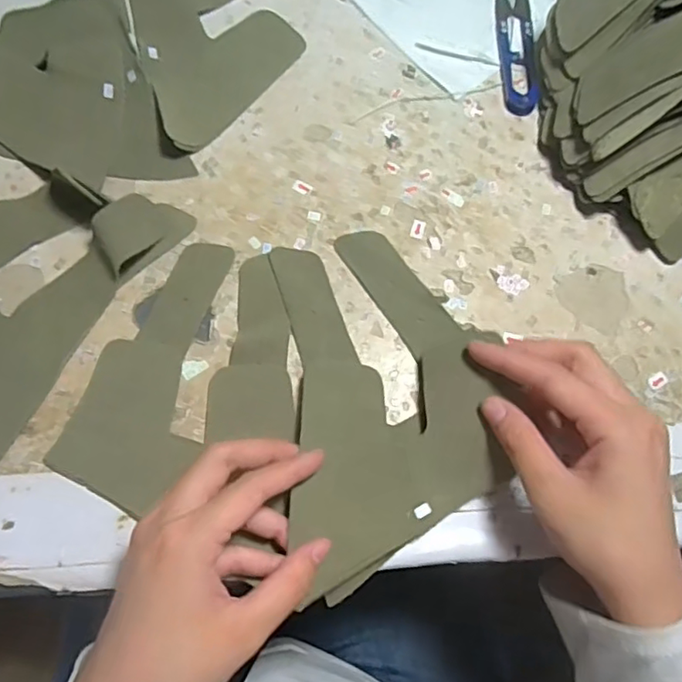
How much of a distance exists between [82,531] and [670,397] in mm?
325

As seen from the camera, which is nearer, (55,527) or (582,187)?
(55,527)

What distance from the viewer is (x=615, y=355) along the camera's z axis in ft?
1.115

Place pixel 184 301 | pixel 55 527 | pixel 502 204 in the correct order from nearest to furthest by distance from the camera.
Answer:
pixel 55 527 → pixel 184 301 → pixel 502 204

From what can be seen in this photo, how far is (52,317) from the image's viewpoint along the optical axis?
1.066ft

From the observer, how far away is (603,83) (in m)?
0.333

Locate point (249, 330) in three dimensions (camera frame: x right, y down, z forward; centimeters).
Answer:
(-5.1, -0.6, 32.9)

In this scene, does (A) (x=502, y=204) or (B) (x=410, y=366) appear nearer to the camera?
(B) (x=410, y=366)

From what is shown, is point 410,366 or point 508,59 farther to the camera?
point 508,59

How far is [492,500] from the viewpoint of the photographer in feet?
1.032

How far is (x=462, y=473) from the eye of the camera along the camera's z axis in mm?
304

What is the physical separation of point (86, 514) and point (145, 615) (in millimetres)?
90

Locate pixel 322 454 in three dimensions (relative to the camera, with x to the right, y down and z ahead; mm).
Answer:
(-9, 56, 293)

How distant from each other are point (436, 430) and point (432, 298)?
76 mm

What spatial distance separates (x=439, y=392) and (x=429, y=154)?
15.4 centimetres

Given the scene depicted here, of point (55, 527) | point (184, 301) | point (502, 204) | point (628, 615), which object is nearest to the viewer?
point (628, 615)

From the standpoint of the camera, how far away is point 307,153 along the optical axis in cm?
36.7

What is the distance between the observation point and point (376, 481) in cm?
30.3

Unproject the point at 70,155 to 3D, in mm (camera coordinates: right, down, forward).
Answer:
(-159, -109, 348)

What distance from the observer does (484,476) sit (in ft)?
0.991

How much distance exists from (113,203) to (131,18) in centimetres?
13.3

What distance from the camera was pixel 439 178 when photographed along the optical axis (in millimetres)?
368

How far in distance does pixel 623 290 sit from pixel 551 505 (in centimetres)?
15.6
